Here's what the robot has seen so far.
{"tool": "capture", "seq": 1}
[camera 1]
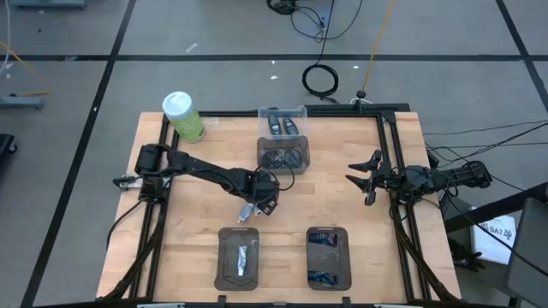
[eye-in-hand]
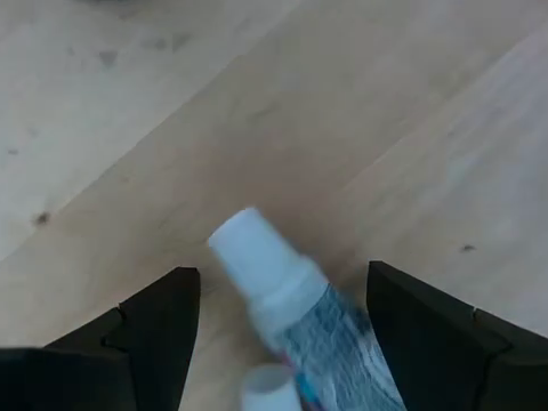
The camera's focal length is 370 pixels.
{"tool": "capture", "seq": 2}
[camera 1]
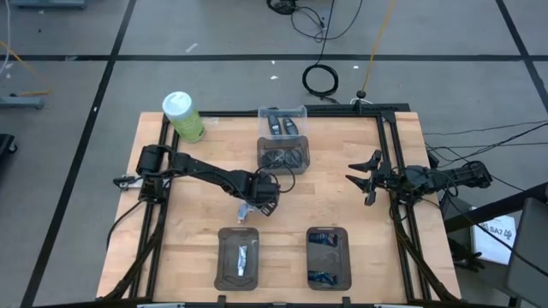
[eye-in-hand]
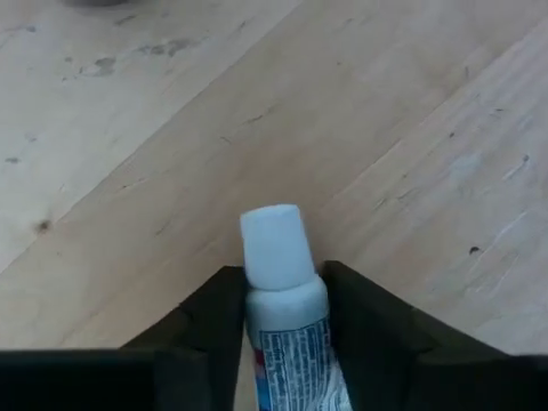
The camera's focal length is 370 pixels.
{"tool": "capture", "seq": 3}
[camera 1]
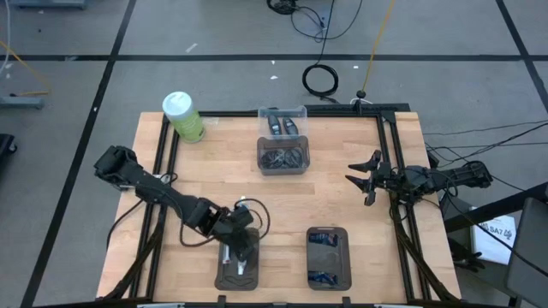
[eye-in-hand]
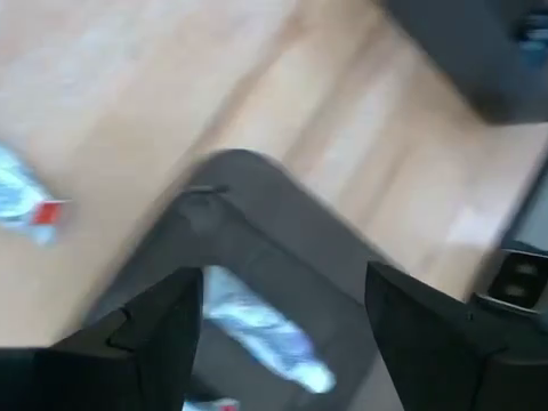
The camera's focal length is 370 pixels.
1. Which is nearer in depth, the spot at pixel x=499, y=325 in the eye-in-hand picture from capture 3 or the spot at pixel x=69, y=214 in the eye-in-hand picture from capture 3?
The spot at pixel x=499, y=325 in the eye-in-hand picture from capture 3.
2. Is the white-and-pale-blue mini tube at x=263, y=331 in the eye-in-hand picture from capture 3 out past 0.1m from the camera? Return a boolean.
True
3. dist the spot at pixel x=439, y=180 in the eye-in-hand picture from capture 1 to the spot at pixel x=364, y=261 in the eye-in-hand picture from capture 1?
0.033m.
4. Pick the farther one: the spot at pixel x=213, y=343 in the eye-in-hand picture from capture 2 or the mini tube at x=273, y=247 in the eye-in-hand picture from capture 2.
The mini tube at x=273, y=247 in the eye-in-hand picture from capture 2.
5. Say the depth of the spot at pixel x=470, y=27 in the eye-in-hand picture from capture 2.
0.106m.
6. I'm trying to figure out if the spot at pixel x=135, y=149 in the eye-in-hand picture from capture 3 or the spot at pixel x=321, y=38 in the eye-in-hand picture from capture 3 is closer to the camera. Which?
The spot at pixel x=135, y=149 in the eye-in-hand picture from capture 3.
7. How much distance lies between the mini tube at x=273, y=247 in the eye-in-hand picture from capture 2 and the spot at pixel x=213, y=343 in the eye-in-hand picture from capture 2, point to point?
0.033m.
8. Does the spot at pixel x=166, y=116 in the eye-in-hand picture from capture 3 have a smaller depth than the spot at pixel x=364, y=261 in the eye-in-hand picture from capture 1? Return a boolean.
False
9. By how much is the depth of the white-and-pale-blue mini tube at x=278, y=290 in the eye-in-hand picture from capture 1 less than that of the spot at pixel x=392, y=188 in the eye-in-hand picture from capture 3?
0.171m.
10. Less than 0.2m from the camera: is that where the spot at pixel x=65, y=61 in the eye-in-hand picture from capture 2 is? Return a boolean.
True
